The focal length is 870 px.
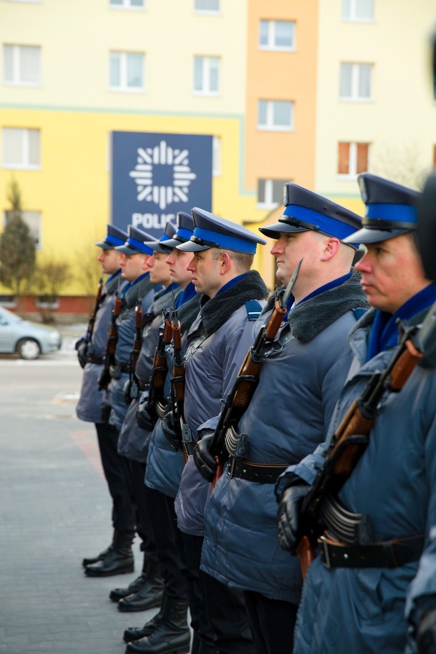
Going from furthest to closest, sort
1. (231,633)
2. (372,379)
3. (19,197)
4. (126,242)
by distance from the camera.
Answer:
(19,197)
(126,242)
(231,633)
(372,379)

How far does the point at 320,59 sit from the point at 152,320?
3036 centimetres

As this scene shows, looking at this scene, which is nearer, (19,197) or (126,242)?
(126,242)

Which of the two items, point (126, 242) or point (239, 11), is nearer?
point (126, 242)

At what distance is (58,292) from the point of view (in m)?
31.9

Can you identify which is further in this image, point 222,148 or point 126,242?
point 222,148

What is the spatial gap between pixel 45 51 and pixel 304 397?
1222 inches

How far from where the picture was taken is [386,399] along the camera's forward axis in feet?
7.27

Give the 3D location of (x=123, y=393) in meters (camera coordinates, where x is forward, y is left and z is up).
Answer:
(5.87, 0.64, -0.44)

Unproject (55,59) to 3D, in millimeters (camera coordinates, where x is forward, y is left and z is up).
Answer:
(31656, 5885, 9685)

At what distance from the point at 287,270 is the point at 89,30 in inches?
1212

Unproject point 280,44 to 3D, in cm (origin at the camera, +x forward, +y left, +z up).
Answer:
(3366, -241, 1087)

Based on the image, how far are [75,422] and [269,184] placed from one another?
74.4ft

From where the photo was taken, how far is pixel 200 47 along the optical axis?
32500 mm

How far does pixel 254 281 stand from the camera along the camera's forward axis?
4109 millimetres

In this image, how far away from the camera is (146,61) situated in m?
32.1

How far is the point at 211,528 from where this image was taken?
3.16 m

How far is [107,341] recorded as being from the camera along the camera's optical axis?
6336 millimetres

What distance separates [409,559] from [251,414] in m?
0.97

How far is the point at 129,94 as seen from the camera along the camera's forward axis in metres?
32.1

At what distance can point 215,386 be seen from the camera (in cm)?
396

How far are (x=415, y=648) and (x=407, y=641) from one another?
400mm

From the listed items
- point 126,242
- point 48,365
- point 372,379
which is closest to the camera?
point 372,379
